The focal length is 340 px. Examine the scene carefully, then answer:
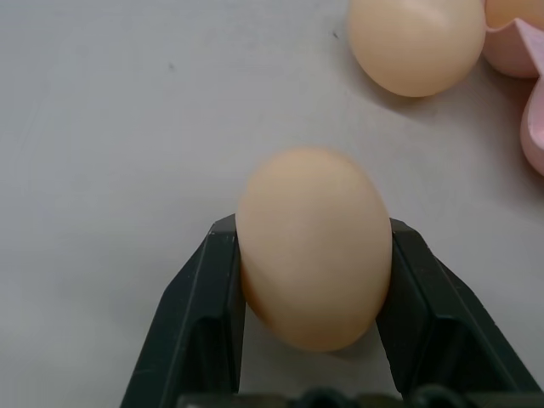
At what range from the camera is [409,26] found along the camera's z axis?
9.7 cm

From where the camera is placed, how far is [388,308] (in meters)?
0.074

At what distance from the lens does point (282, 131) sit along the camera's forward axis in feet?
0.384

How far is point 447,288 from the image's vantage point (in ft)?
0.210

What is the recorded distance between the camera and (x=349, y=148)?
4.54 inches

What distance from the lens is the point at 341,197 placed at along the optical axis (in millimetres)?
70

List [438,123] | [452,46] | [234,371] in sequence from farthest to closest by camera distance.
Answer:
[438,123]
[452,46]
[234,371]

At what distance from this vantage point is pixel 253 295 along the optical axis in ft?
0.241

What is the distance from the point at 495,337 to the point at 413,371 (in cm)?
1.6

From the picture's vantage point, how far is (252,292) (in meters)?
0.074

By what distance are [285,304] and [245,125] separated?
2.74 inches

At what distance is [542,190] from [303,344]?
98 mm

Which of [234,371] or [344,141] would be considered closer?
[234,371]

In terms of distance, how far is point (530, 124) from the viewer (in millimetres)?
98

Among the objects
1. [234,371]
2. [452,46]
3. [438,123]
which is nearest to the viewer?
[234,371]

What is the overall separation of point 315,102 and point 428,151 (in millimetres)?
43

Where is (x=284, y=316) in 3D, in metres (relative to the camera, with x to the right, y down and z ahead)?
(0.002, 0.023, 0.070)

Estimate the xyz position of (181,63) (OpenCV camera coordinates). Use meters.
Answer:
(-0.035, -0.055, 0.127)

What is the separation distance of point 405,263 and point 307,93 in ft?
0.256

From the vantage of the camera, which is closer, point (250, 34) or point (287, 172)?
point (287, 172)

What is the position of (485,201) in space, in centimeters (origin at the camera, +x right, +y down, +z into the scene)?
(7.0, -0.1, 10.8)

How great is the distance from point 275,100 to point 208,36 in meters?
0.041

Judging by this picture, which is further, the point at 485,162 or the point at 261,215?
the point at 485,162
